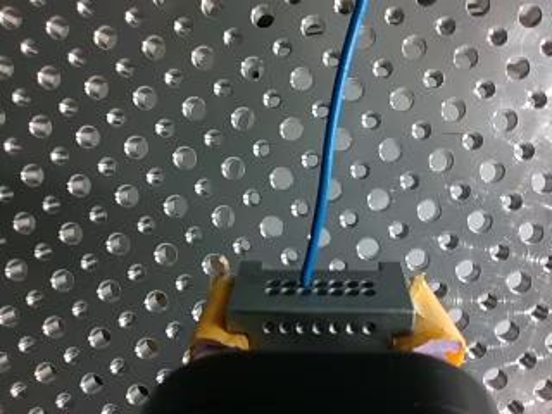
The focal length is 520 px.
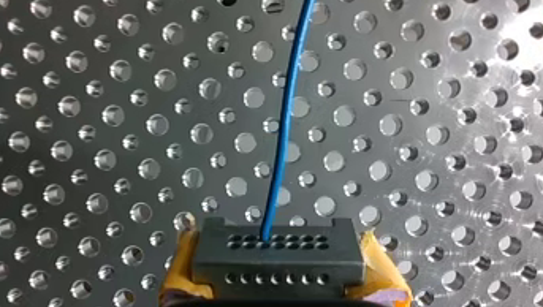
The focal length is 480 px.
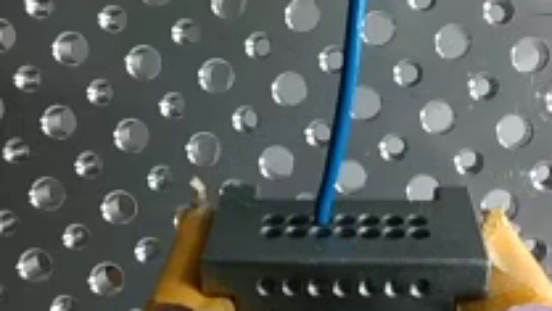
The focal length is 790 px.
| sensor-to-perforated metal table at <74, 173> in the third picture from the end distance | 21.9 centimeters. |
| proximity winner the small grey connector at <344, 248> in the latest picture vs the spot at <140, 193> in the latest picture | The small grey connector at <344, 248> in the latest picture. |
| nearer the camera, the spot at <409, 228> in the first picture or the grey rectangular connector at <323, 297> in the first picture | The grey rectangular connector at <323, 297> in the first picture. |
